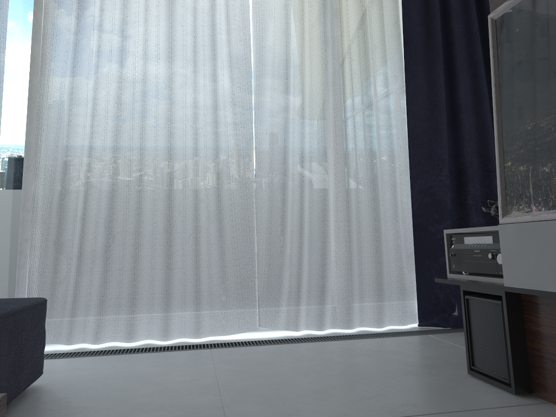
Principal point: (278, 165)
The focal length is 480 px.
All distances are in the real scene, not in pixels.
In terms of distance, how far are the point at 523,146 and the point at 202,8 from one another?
1941 mm

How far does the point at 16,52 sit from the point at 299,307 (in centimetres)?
206

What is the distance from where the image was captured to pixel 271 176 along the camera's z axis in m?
2.64

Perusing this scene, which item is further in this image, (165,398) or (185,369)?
(185,369)

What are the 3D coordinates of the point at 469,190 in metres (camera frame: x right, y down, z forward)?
(1.11, 0.14, 2.78)

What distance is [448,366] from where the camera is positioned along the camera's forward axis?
178 cm

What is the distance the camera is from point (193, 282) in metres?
2.44

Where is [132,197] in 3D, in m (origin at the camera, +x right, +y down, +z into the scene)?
(-0.75, 0.17, 2.47)

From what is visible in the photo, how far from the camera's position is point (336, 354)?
2.02 meters

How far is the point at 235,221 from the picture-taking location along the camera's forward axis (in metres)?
2.56

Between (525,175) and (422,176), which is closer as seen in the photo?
(525,175)

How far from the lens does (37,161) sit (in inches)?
94.6

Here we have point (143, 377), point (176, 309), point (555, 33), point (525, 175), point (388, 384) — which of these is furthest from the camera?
point (176, 309)

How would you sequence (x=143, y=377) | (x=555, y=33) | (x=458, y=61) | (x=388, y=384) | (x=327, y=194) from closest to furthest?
(x=555, y=33) < (x=388, y=384) < (x=143, y=377) < (x=327, y=194) < (x=458, y=61)

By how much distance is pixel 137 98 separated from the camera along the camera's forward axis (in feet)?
8.43

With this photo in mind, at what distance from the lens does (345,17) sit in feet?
9.51

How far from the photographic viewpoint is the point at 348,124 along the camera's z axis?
2.74 metres

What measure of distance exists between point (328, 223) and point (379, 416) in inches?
53.8

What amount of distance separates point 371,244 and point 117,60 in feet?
5.54

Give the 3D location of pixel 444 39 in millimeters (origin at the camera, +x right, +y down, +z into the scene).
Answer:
(1038, -782, 2983)

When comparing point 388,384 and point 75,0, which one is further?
point 75,0

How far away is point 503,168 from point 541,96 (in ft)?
0.84

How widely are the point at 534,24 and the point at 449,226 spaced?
152cm
